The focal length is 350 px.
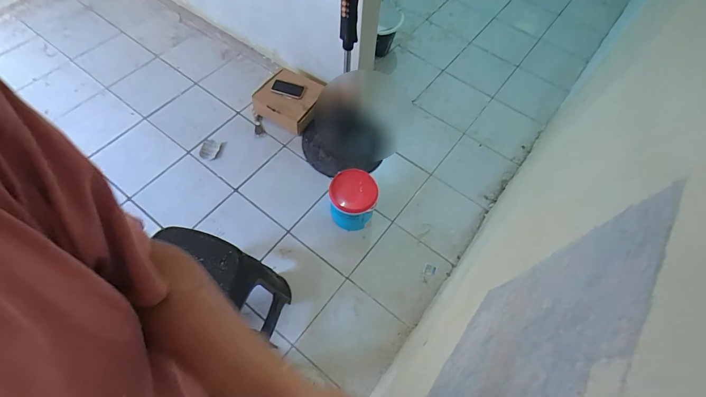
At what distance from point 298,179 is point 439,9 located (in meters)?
1.25

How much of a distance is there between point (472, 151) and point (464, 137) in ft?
0.27

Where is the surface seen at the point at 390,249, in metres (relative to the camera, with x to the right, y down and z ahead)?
(0.149, 0.201, 1.396)

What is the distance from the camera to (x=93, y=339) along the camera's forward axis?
0.755ft

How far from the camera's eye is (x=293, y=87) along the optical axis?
5.177ft

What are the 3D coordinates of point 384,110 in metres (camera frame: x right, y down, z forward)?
(0.144, -0.404, 1.625)

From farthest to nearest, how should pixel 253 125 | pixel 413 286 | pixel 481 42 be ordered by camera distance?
pixel 481 42 → pixel 253 125 → pixel 413 286

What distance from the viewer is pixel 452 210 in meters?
1.49

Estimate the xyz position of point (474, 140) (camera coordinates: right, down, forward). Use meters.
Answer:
(0.559, -0.268, 1.625)

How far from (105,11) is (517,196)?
2172mm

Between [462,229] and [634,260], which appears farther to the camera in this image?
[462,229]

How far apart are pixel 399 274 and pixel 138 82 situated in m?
1.48

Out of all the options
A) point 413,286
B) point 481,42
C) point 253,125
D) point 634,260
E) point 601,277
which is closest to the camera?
point 634,260

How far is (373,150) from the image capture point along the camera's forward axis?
1.56m

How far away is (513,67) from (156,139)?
5.746 feet

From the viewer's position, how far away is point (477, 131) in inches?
64.94

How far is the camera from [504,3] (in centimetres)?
199.9

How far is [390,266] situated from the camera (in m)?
1.36

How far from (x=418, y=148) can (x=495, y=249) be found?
1.795 ft

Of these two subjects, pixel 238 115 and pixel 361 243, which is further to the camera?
pixel 238 115

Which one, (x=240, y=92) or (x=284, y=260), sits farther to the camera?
(x=240, y=92)

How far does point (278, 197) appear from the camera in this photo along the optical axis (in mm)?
1456

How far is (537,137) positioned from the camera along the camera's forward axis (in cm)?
163.5
